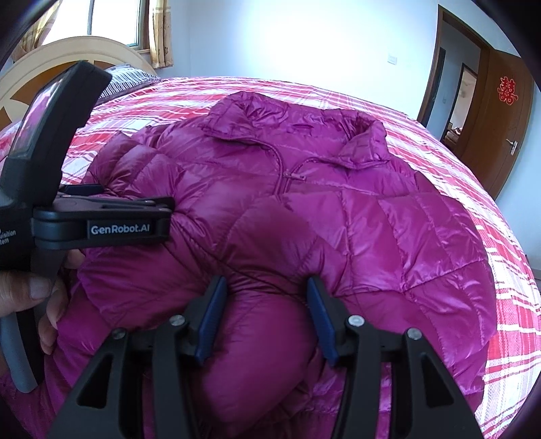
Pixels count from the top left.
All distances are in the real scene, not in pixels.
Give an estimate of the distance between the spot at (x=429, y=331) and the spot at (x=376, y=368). Best guess: 0.075 m.
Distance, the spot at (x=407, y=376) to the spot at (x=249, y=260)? Roughly 0.097 m in a straight line.
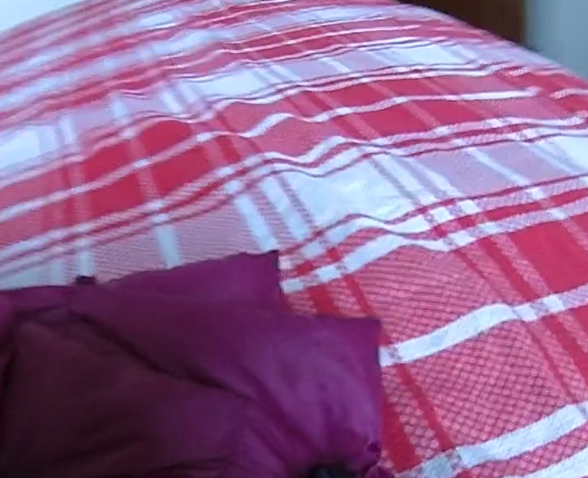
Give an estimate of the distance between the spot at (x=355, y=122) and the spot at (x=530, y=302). Best guess: 0.146 m.
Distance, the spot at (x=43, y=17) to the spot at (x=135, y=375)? Roughly 1.069 m in a straight line.
